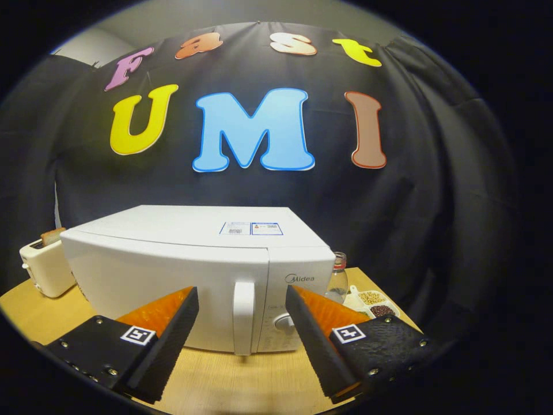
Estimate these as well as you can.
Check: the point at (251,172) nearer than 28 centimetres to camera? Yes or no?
no
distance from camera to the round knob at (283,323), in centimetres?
18.4 centimetres
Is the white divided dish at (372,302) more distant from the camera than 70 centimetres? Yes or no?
no
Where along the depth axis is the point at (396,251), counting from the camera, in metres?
0.565 metres
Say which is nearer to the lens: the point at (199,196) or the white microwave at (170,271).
the white microwave at (170,271)
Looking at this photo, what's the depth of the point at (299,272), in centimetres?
17.4 centimetres
